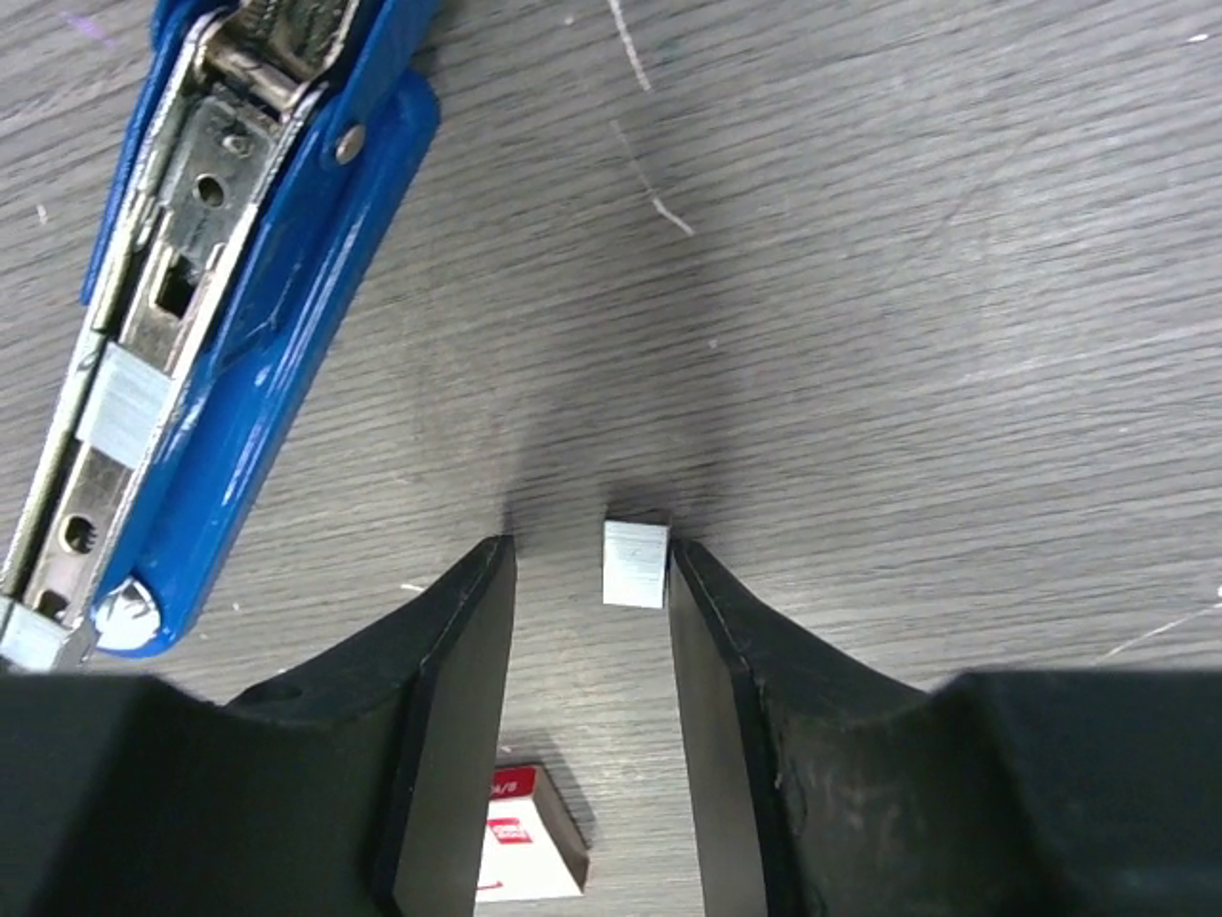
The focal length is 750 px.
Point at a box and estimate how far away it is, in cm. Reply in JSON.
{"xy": [537, 860], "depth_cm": 18.8}
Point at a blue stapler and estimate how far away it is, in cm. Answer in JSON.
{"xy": [281, 128], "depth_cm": 9.2}
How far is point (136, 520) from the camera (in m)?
0.133
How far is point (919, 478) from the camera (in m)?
0.135
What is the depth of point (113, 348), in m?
0.111
